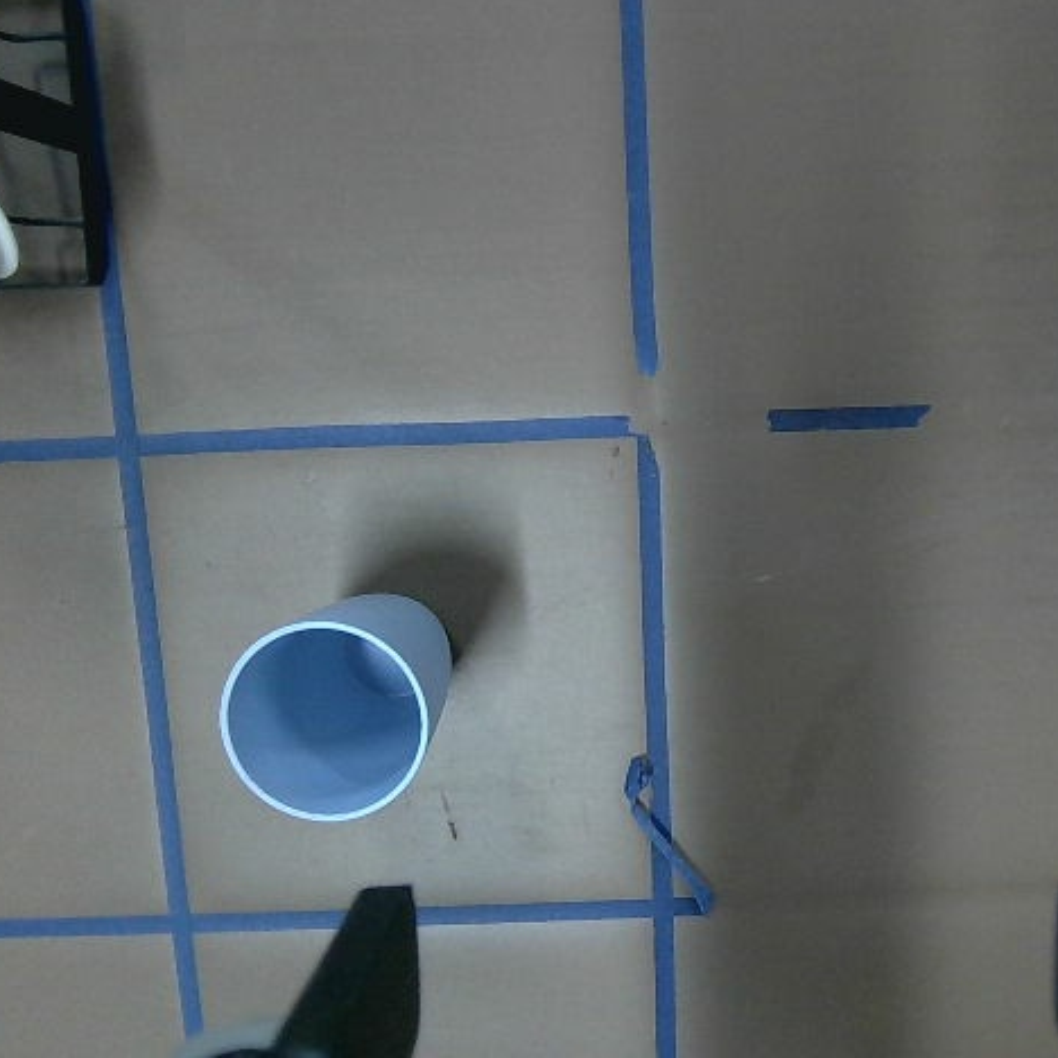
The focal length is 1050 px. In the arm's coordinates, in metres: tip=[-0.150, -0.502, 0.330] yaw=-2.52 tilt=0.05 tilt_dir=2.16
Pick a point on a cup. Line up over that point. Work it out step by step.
Cup: pixel (331, 706)
Where the gripper would land: (689, 534)
Offset right in the picture ~ -0.162 m
Offset up in the picture ~ -0.071 m
Picture right, in the arm's axes = (cos(yaw), sin(yaw)) = (cos(-2.52), sin(-2.52)) = (-0.813, -0.582)
Picture up, in the arm's axes = (-sin(yaw), cos(yaw)) = (0.582, -0.813)
Move = offset right * picture right + offset up * picture up = -0.162 * (-0.813, -0.582) + (-0.071) * (0.582, -0.813) = (0.090, 0.152) m
New position = tip + move = (-0.150, -0.502) + (0.090, 0.152) = (-0.060, -0.350) m
Length of the move = sqrt(0.090**2 + 0.152**2) = 0.177 m
Lined up to begin with (within 0.02 m)? 0.177 >= 0.02, so no
